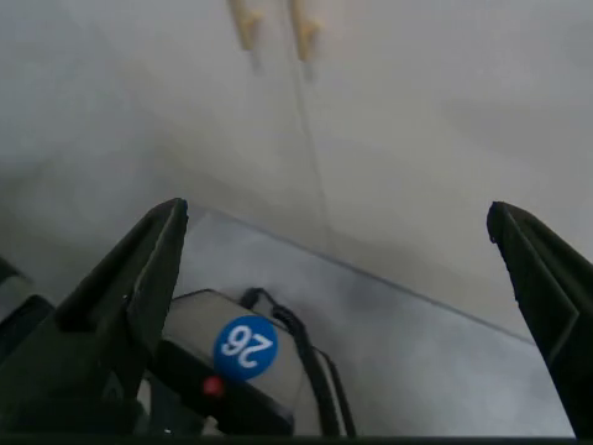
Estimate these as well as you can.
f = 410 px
**Roughly how far is the surface at (178, 94) from the surface at (52, 224) in the actual scene in centimeters? Round it.**
~35 cm

**What depth would a depth sensor at the camera report for the surface at (331, 218) in centimeters? Round it.**
Somewhere near 71 cm.

**Which of the surface at (567, 218) and the surface at (481, 338) is at the front, depth-wise?**
The surface at (567, 218) is the nearer one.

**How far off is the surface at (52, 224) from whoever took this picture in centimeters? Round it.**
Around 76 cm.

**Checking: how far is the surface at (371, 412) from my camera right now in centimeters? Round it.**
That's 70 cm.

**Which object lies further away from the lens, the surface at (148, 202) or the surface at (178, 94)?**
The surface at (148, 202) is the more distant one.

**How far would I have to move to get from the surface at (567, 218) to the surface at (331, 218) in a straight line in centimeters? Round it.**
roughly 37 cm

**Please determine how far apart the surface at (148, 202) and the surface at (371, 412) are. Measure in centimeters. Round it.**
It's about 63 cm.

